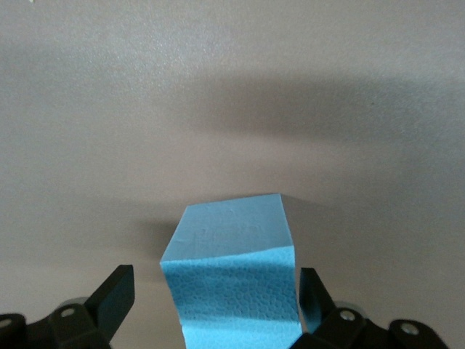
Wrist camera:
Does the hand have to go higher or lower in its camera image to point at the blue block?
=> up
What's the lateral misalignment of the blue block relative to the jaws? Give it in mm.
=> 8 mm to the right
